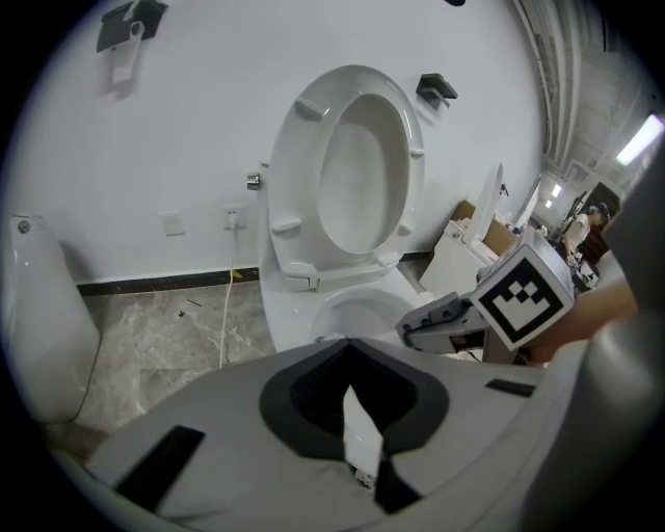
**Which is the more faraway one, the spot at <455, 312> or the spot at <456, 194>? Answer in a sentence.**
Measured from the camera, the farther of the spot at <455, 312> and the spot at <456, 194> is the spot at <456, 194>.

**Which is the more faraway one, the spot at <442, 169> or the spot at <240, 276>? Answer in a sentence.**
Measured from the camera, the farther of the spot at <442, 169> and the spot at <240, 276> is the spot at <442, 169>.

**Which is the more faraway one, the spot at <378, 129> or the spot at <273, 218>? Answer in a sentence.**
Measured from the camera, the farther of the spot at <378, 129> and the spot at <273, 218> is the spot at <378, 129>.

